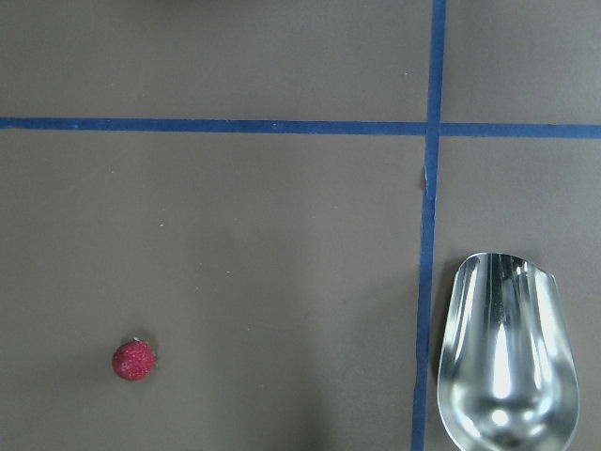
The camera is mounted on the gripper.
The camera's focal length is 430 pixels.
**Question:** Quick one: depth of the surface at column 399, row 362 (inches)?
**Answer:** 13.7 in.

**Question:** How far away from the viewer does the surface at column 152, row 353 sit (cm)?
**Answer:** 35.5 cm.

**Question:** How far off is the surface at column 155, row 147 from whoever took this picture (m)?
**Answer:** 0.354 m.

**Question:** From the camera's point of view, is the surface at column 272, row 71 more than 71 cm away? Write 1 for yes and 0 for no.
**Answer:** 0

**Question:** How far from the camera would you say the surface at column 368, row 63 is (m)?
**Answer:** 0.337 m.

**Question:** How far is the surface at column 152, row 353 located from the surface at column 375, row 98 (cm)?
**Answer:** 27.2 cm.

